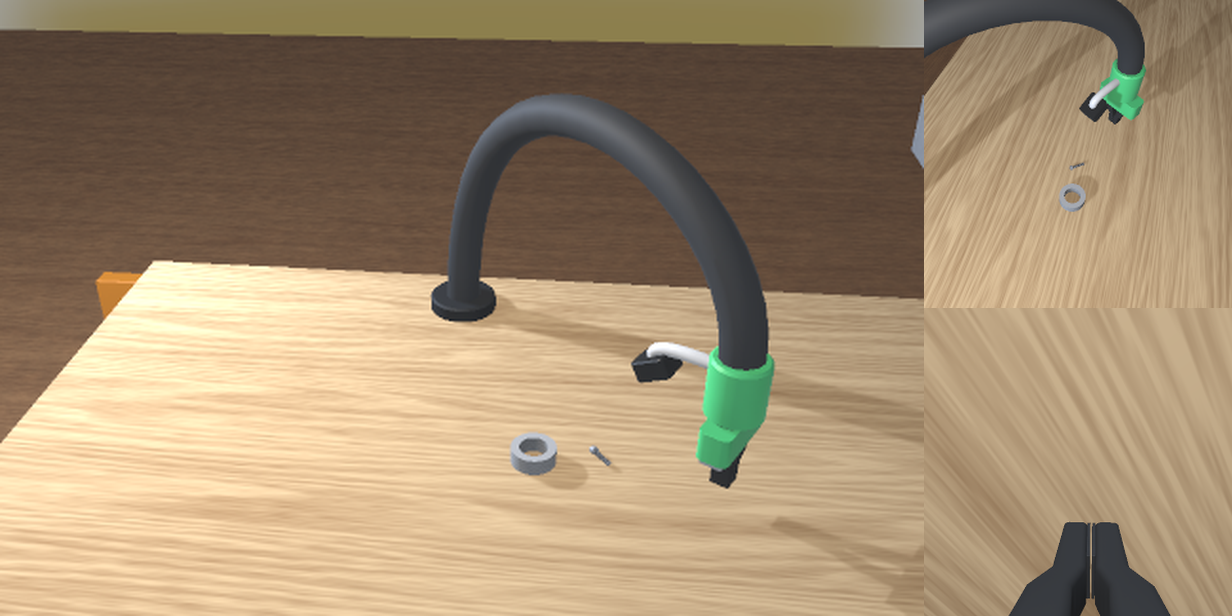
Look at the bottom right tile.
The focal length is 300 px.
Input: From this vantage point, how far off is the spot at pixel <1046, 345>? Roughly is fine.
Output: Maybe 5 inches.
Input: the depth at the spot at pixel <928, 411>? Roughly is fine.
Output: The spot at pixel <928, 411> sits about 5 inches away.
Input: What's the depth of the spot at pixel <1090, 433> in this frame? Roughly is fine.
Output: Maybe 5 inches.
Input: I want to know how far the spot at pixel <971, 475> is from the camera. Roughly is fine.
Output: Somewhere near 6 inches.
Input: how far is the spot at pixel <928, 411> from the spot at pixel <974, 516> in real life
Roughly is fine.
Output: Estimated: 2 inches.
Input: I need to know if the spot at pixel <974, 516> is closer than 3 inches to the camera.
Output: no
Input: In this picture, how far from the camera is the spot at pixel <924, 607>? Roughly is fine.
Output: Close to 7 inches.
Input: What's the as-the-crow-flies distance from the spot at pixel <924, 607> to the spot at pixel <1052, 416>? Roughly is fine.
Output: 6 inches
